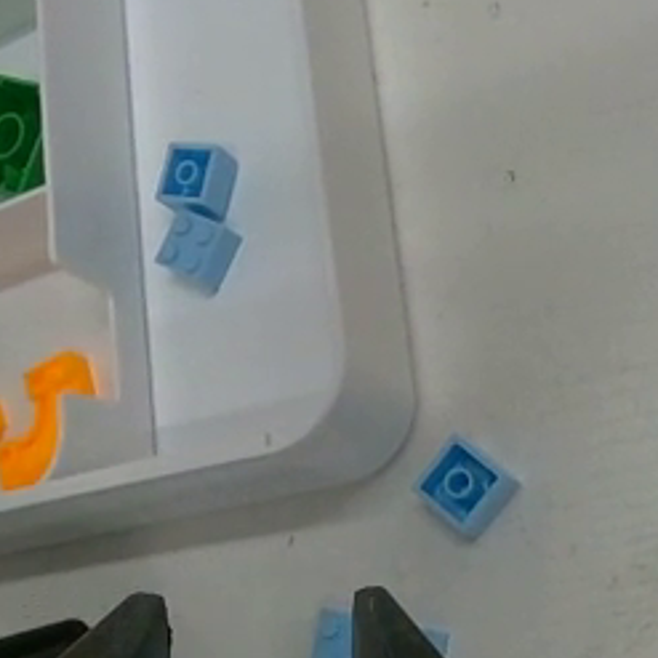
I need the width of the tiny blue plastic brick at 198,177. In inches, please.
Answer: That'd be about 0.8 inches.
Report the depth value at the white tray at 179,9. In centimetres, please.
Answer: Approximately 29.5 centimetres.
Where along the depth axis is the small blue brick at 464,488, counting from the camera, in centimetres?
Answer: That's 23.4 centimetres.
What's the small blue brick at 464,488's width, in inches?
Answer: About 0.7 inches.
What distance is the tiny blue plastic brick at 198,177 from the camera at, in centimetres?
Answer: It's 27.1 centimetres away.
